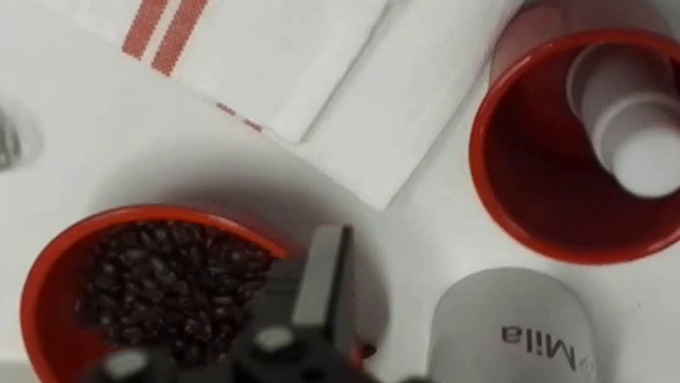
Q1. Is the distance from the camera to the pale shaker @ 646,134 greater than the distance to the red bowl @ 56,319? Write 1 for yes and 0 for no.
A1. 0

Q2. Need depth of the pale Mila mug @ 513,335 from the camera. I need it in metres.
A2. ~0.363 m

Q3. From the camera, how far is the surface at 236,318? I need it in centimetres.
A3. ~42.7 cm

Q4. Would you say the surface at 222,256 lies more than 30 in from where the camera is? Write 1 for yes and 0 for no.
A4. 0

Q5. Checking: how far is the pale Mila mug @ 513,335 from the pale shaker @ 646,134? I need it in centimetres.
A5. ~12.3 cm

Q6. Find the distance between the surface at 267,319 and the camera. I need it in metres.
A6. ~0.124 m

